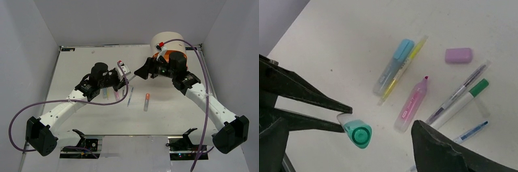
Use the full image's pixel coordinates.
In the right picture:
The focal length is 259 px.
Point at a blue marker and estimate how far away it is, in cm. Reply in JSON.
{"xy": [394, 62], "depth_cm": 49.0}
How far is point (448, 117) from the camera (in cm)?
40.9
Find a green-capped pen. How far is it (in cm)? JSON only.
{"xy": [465, 98], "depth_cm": 40.1}
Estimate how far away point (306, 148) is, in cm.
55.6
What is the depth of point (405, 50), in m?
0.483
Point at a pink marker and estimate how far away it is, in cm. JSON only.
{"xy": [413, 105], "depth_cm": 43.8}
